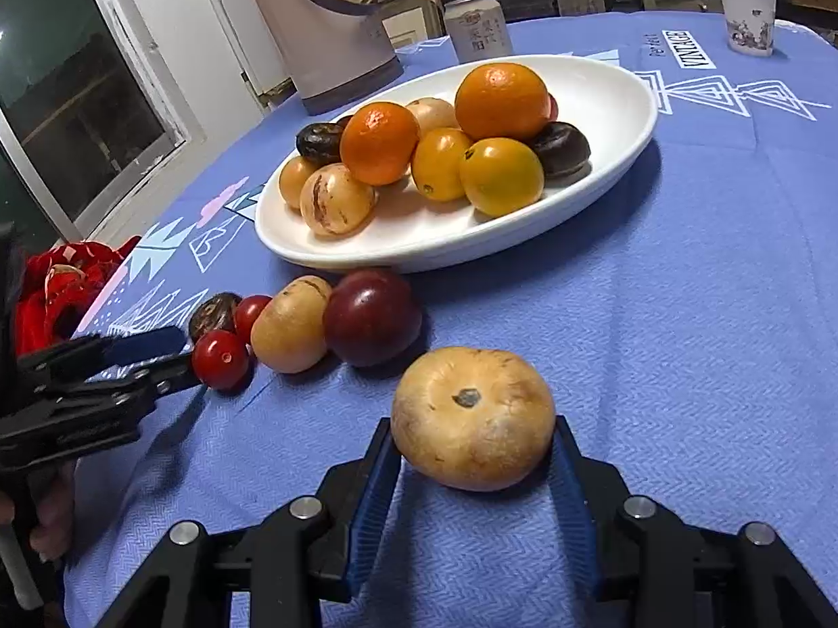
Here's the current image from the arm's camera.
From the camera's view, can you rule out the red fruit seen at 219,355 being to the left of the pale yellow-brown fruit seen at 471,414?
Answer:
no
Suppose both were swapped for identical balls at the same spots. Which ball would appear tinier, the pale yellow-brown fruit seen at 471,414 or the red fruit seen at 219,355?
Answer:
the red fruit
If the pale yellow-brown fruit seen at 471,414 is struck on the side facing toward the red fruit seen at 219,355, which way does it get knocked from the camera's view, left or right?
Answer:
right
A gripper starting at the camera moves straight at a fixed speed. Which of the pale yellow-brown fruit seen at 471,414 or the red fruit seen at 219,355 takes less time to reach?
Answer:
the pale yellow-brown fruit
